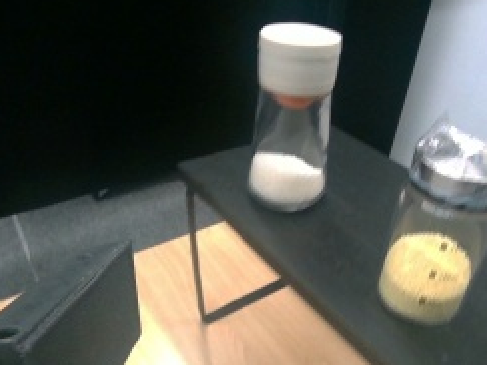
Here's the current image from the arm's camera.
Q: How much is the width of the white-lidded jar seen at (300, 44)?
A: 5.7 centimetres.
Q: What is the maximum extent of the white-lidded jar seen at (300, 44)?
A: 14.9 centimetres.
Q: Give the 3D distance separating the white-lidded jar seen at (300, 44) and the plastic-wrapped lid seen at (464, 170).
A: 14.9 centimetres.
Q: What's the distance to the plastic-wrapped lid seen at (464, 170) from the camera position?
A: 22.5 centimetres.
